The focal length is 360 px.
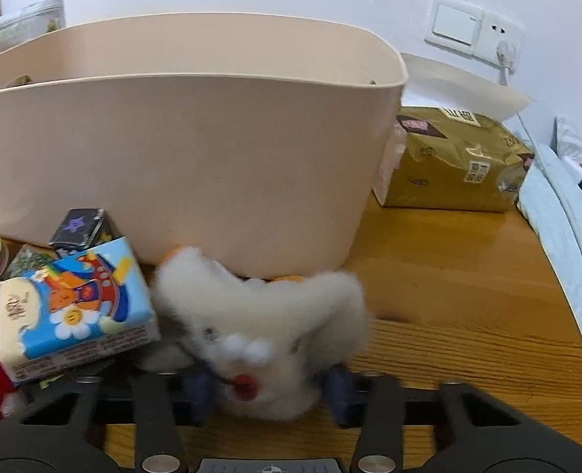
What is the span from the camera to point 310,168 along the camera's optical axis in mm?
143

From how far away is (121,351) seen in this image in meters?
0.12

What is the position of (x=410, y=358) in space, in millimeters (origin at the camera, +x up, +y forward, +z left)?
(-62, 177, -63)

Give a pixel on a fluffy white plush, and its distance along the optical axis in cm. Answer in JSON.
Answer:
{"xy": [265, 316], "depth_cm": 11.6}

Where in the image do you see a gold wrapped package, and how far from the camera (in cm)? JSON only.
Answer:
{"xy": [456, 164], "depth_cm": 24.6}

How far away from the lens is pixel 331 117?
0.13 metres

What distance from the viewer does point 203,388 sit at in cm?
9.1

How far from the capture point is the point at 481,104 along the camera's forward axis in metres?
0.27

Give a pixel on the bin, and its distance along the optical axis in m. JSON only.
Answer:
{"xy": [177, 159], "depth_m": 0.140}

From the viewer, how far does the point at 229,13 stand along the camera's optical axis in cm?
26.8

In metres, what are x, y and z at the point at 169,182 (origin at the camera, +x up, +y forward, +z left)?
(0.023, 0.149, 0.051)

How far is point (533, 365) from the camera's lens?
0.583 ft

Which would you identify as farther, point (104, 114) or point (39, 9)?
point (39, 9)

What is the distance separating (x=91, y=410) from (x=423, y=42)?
2.016 ft

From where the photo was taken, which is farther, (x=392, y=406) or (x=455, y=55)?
(x=455, y=55)

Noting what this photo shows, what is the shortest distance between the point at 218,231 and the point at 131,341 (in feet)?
0.22

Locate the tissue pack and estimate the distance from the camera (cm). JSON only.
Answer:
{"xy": [79, 311], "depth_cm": 11.3}

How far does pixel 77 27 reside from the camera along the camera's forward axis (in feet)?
0.87

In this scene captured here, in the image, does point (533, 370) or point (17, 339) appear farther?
point (533, 370)

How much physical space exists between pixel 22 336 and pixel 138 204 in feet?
0.26

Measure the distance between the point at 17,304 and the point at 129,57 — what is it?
0.27 meters
